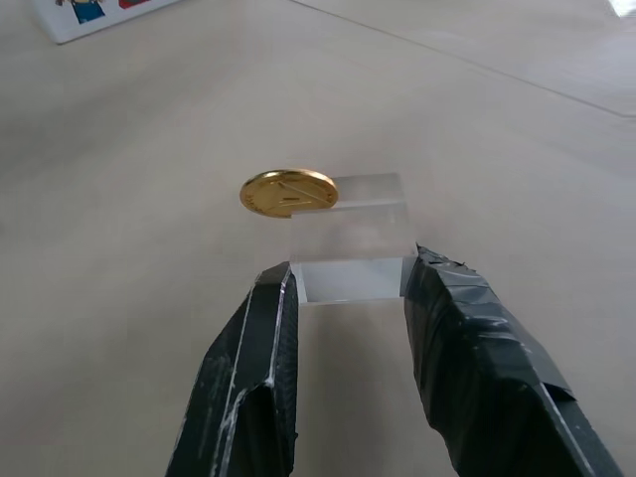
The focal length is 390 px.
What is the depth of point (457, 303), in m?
0.068
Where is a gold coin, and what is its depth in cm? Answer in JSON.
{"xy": [281, 193], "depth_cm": 10.4}
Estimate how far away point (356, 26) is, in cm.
26.6
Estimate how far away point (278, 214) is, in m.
0.110
